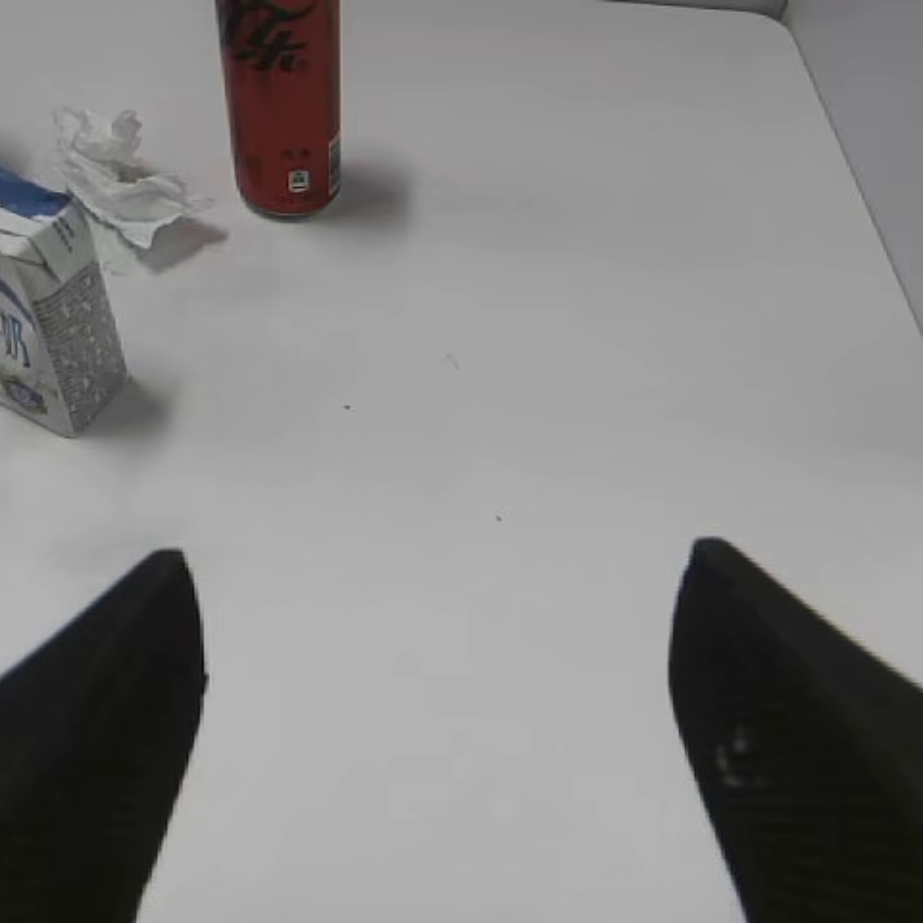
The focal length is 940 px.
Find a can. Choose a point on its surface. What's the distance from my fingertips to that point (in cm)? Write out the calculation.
Where the fingertips would meet: at (444, 624), depth: about 12.1 cm
Can: at (283, 100), depth: about 43.9 cm
Ahead = object depth - fingertip depth = 43.9 - 12.1 = 31.8 cm
Right of the fingertips: about -7.8 cm
Down from the fingertips: about -17.6 cm
Total distance = sqrt(ahead^2 + right^2 + down^2) = sqrt(31.8^2 + (-7.8)^2 + (-17.6)^2) = 37.2 cm
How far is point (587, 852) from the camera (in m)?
0.313
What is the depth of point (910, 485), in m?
0.417
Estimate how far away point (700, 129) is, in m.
0.568
